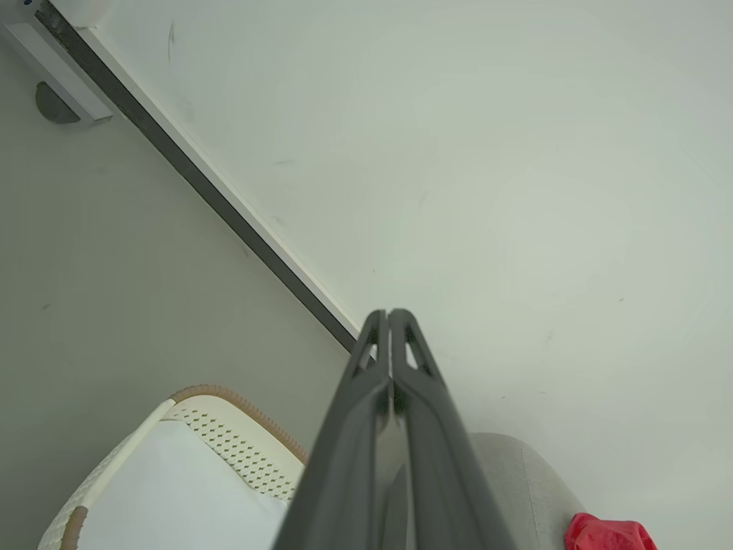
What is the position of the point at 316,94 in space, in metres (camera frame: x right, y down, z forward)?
(-0.083, -0.304, 0.638)

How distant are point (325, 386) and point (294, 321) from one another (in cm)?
15.8

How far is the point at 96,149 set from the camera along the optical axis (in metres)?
0.623

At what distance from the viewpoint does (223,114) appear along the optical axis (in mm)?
683

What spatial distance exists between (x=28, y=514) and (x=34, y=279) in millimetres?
271

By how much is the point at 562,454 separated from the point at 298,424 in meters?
0.773

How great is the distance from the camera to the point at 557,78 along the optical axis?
564mm

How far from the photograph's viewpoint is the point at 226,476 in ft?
1.574

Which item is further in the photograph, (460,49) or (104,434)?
(460,49)

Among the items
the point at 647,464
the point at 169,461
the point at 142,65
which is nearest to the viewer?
the point at 169,461

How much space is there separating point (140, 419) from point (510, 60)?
73.9 cm

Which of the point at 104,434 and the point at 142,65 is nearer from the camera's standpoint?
the point at 104,434

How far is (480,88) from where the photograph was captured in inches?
23.27

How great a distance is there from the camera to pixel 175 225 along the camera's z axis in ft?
2.249

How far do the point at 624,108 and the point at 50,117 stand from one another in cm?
88.8

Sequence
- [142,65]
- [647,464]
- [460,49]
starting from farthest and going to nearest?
[647,464] → [142,65] → [460,49]

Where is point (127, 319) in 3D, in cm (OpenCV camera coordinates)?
(-34.2, 6.4, 53.8)

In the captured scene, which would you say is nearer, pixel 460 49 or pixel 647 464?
pixel 460 49

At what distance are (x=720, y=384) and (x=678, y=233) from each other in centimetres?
43.1

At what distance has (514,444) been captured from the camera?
665mm

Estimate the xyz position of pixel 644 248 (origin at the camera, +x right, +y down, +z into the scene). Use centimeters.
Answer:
(52.2, -5.0, 66.7)

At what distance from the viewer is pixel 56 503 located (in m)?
0.378

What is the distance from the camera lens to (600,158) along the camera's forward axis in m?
0.607
